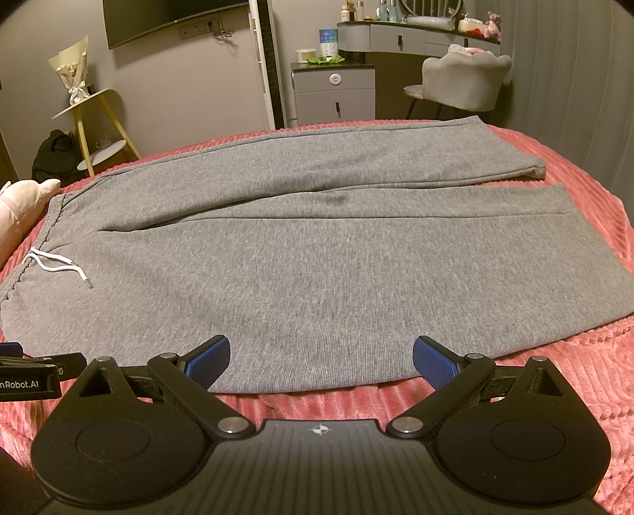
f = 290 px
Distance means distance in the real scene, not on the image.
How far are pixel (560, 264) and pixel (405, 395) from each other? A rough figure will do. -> 234 mm.
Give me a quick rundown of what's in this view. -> A pair of grey sweatpants with a white drawstring is laid out on a bed with a pinkish-red cover, and a black two-armed gripper with blue pads is in the foreground. Behind the bed there's a wall-mounted screen, a small side table with a wrapped bouquet, and a dressing table with a chair.
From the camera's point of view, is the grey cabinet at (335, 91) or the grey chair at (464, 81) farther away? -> The grey cabinet.
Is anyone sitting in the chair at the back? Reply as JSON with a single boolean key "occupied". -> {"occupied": false}
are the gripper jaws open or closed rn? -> open
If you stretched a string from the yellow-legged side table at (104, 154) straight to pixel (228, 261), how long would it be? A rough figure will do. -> 1876 mm.
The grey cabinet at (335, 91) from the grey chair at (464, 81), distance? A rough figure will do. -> 621 mm.
